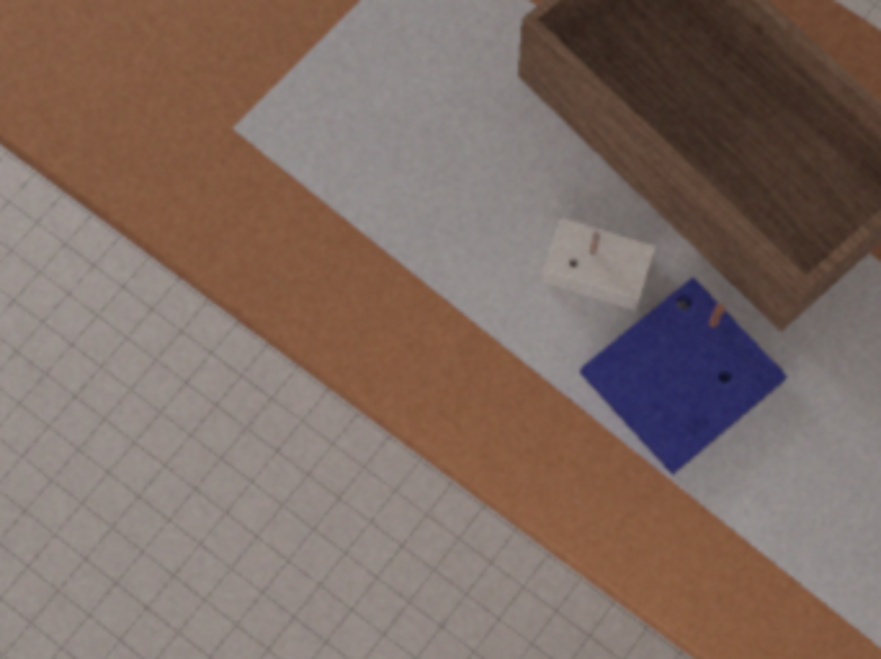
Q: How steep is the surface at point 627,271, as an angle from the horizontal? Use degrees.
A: 0 degrees
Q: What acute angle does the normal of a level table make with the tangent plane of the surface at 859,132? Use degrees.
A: 0 degrees
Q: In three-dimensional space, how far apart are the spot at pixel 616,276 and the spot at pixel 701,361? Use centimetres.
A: 9.2 centimeters
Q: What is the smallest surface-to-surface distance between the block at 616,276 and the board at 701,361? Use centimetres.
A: 1.1 centimeters
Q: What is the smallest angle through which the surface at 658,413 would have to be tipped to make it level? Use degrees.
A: 0 degrees
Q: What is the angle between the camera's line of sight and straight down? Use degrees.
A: 20 degrees
